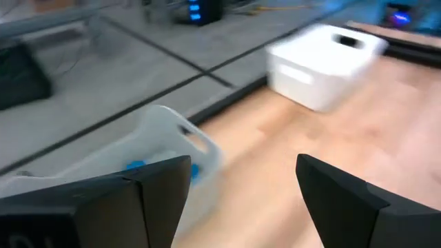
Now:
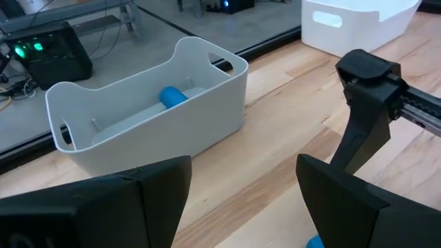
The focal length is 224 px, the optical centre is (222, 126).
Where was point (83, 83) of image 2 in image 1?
[42, 103]
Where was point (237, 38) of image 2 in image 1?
[207, 52]
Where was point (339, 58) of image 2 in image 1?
[309, 111]
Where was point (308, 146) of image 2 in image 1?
[285, 227]
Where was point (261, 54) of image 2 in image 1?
[230, 103]
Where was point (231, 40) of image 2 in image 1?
[201, 55]
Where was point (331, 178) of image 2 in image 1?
on the gripper
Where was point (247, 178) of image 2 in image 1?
out of view
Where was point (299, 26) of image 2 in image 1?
[265, 73]
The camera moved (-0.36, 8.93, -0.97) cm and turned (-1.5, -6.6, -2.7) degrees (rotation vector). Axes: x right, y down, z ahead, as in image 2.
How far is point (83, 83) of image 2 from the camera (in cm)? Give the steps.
In image 1: (42, 103)
Lens distortion: small
With the camera's turn undone = (42, 103) rotated by (1.5, 6.6, 2.7) degrees = (82, 92)
Parallax in y = 92 - 83 = 9 px, too small to triangulate
Depth by eye: about 211.5 cm
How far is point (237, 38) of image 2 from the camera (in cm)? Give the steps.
In image 1: (207, 52)
Lens distortion: small
With the camera's turn undone = (207, 52) rotated by (1.5, 6.6, 2.7) degrees = (236, 45)
Parallax in y = 45 - 38 = 7 px, too small to triangulate
Depth by eye: about 246.2 cm
